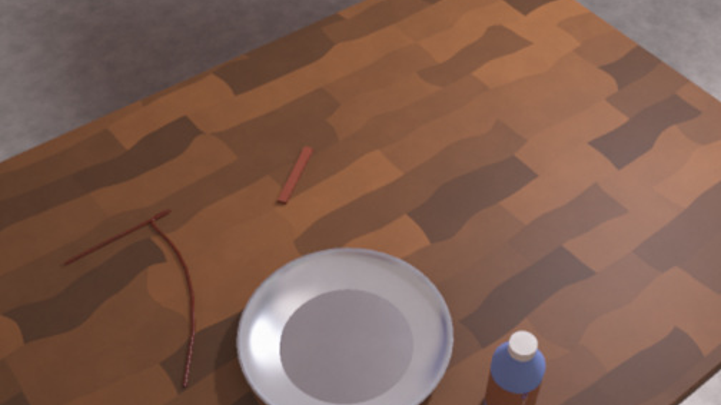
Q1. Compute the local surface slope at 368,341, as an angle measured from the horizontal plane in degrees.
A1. 0

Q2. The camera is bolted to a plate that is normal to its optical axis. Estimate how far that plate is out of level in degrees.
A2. 41

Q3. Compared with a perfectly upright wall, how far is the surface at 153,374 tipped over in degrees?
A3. 90

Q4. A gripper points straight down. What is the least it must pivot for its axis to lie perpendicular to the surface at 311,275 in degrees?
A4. 27

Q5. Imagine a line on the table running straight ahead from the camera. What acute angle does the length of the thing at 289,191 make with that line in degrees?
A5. 19

